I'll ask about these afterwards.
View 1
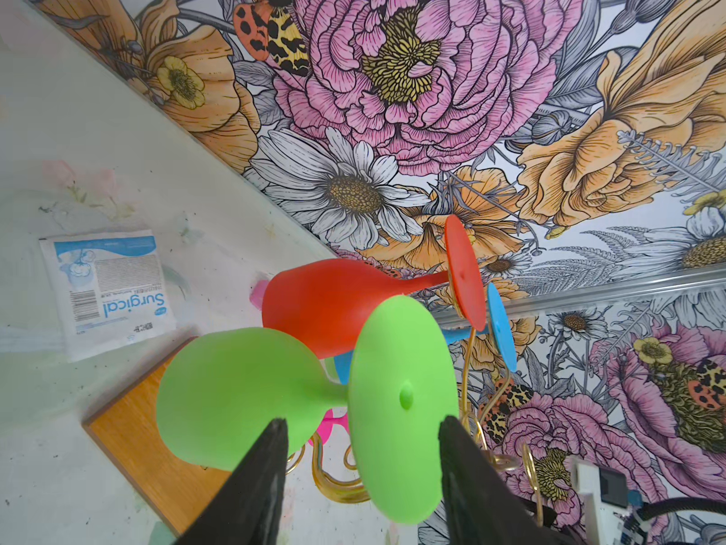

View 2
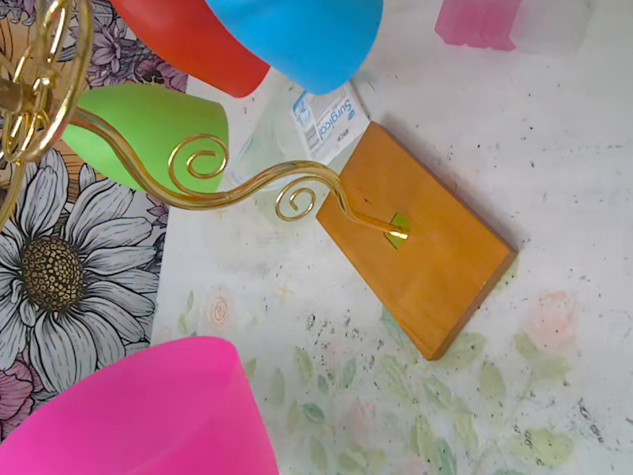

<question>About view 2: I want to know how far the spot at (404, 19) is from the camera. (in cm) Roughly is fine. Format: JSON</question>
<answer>{"value_cm": 53}</answer>
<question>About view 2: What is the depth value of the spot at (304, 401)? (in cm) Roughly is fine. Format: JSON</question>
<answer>{"value_cm": 57}</answer>
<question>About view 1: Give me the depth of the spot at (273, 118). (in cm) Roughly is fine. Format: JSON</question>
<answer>{"value_cm": 43}</answer>
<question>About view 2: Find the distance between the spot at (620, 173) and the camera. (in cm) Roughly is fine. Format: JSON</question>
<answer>{"value_cm": 34}</answer>
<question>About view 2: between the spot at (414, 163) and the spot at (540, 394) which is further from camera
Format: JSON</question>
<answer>{"value": "spot at (414, 163)"}</answer>
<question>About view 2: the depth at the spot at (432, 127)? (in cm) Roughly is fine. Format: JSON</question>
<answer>{"value_cm": 48}</answer>
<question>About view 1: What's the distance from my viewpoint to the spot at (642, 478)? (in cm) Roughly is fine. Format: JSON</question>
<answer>{"value_cm": 63}</answer>
